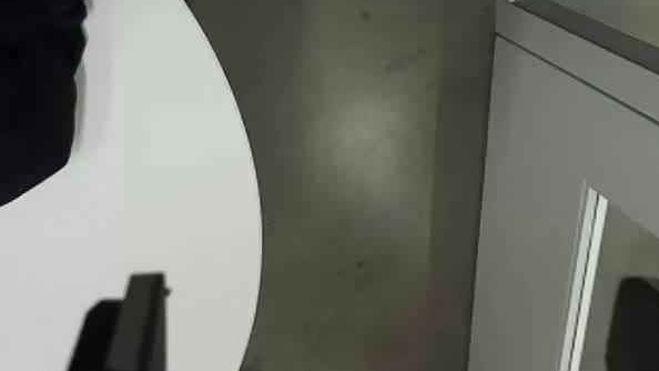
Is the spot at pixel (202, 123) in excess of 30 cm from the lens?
Yes.
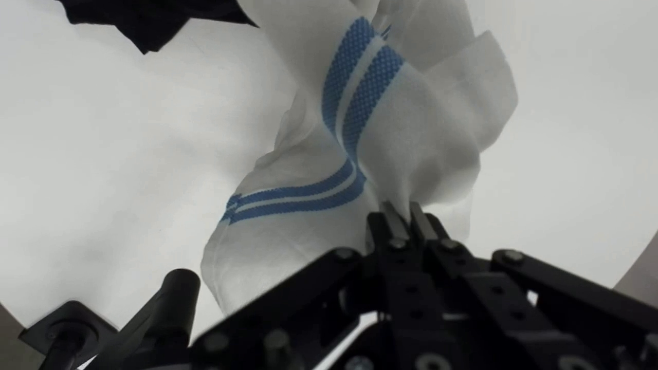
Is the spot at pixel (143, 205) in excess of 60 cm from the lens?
No.
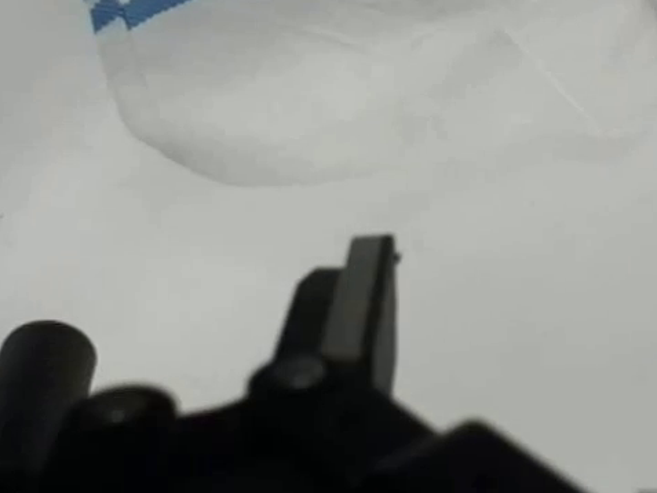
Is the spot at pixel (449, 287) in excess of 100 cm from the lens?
No.
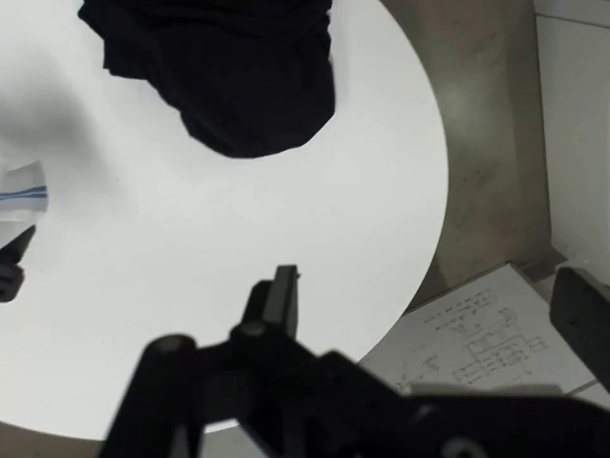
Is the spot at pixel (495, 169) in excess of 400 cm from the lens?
No.
